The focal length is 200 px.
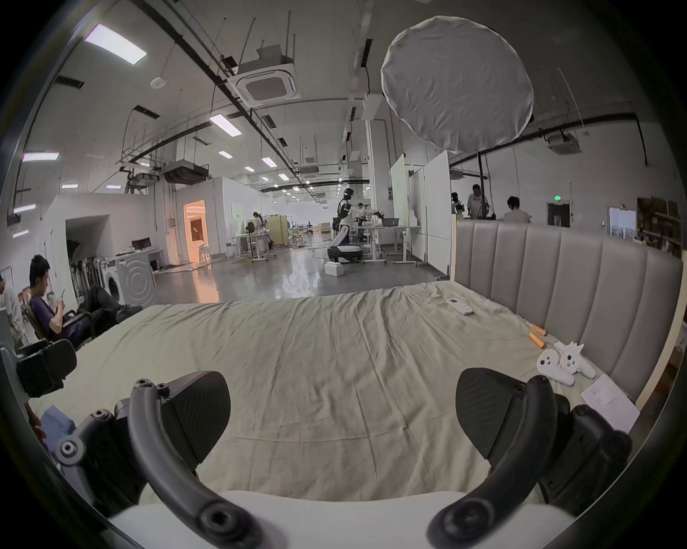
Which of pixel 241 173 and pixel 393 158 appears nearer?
pixel 393 158

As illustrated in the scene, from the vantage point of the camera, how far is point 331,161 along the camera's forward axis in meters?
7.164

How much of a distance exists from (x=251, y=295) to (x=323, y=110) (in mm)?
6166

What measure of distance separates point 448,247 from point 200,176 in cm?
779.6

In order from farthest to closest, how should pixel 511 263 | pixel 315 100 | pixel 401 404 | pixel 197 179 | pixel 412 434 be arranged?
pixel 197 179 → pixel 315 100 → pixel 511 263 → pixel 401 404 → pixel 412 434

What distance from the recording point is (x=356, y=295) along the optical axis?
3.245 feet

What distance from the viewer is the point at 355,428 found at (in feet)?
1.016

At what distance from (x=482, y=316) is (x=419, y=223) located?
3.346 m

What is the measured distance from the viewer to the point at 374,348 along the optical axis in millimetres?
560

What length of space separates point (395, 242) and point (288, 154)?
569.8 centimetres

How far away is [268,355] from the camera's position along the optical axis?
1.777 feet

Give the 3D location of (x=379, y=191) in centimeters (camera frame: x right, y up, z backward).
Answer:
(104.4, 244.3, -555.8)

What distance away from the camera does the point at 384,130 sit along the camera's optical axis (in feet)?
16.911

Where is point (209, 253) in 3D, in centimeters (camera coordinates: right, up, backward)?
(-461.7, 72.6, -600.3)

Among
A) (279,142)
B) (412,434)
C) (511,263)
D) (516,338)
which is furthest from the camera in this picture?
(279,142)

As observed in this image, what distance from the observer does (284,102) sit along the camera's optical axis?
4.666 meters

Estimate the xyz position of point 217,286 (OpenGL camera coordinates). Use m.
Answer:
(-2.337, -0.219, -3.299)

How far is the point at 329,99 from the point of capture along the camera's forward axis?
4.681 m

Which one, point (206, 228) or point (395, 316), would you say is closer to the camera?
point (395, 316)

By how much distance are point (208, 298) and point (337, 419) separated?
311.6 cm

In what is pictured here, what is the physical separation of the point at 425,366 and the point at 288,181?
8053mm

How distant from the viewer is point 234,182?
652.6cm

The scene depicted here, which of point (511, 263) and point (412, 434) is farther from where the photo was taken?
point (511, 263)
